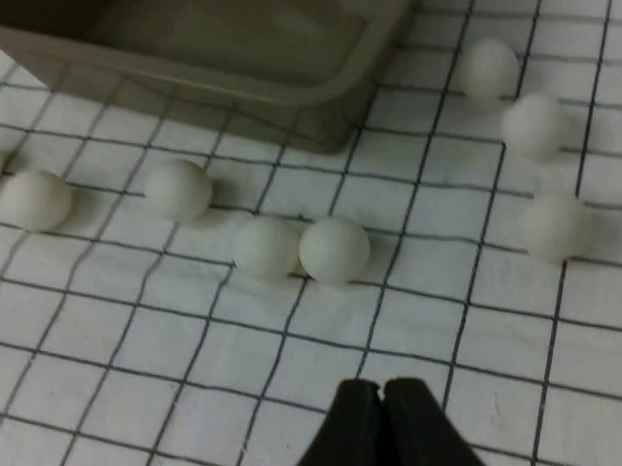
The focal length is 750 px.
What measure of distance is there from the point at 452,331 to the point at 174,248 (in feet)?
0.60

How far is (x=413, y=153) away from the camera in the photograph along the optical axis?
0.48m

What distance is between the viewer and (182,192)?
45.9 centimetres

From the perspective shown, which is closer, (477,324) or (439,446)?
(439,446)

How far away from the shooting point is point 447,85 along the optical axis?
0.51 m

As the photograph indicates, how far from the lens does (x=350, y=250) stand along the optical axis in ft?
1.36

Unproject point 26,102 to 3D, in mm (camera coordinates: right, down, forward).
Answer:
(-214, -98, 582)

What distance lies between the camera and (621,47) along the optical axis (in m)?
0.50

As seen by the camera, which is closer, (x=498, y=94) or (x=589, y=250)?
(x=589, y=250)

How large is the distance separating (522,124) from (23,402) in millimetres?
328

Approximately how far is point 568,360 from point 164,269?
0.24 metres

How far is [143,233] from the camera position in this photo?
486mm

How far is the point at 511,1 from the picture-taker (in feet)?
1.80

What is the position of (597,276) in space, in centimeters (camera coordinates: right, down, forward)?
(15.9, 2.4, 40.8)

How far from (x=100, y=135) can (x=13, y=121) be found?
0.08m

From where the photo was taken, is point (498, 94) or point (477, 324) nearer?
point (477, 324)

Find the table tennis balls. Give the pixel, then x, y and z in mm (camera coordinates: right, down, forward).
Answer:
[179,191], at (-79, -25, 459)

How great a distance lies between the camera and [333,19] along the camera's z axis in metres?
0.57
